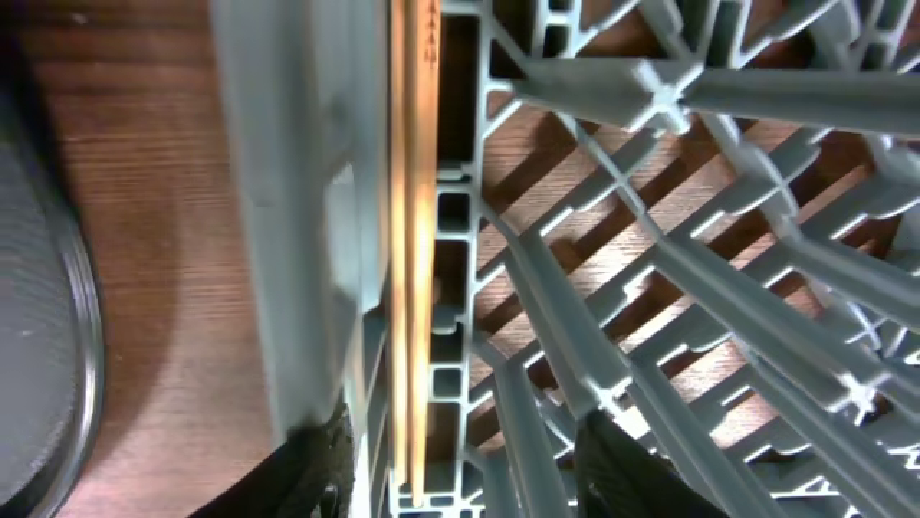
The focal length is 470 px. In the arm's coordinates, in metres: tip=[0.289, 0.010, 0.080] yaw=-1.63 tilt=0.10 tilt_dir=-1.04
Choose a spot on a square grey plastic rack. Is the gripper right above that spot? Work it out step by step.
Square grey plastic rack: pixel (831, 361)
Where the gripper would land: (438, 272)
Gap right in the picture ≈ 0.078 m
Gap up in the picture ≈ 0.013 m, after correcting for the viewing angle (in raw pixels, the point is below the landing spot)
Picture right, in the arm's axes = (cos(yaw), sin(yaw)) = (cos(-1.63), sin(-1.63)) = (-0.059, -0.998)
Picture up, in the arm's axes = (-sin(yaw), cos(yaw)) = (0.998, -0.059)
Move = gap right · picture right + gap up · picture up = 0.078 · (-0.059, -0.998) + 0.013 · (0.998, -0.059) = (0.008, -0.079) m
New position = tip + move = (0.289, 0.010) + (0.008, -0.079) = (0.297, -0.069) m
Distance to move = √(0.008² + (-0.079)²) = 0.079 m
Lined up (within 0.02 m)? 0.079 ≥ 0.02, so no
